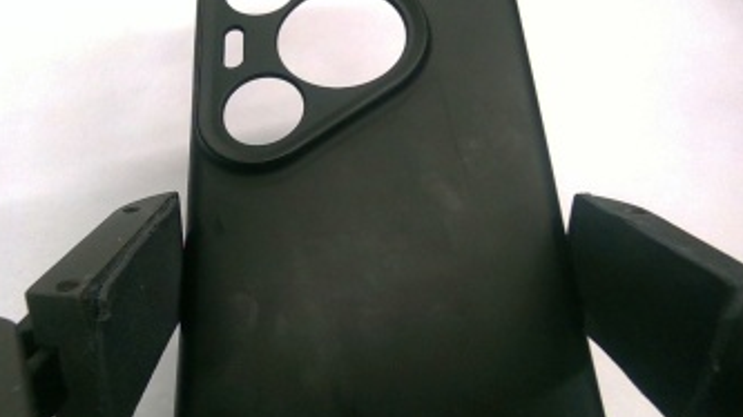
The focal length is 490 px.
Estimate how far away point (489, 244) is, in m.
0.088
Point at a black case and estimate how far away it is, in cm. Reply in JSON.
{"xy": [384, 360], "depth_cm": 8.3}
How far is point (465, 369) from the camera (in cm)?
8.2
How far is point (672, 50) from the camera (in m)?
0.249
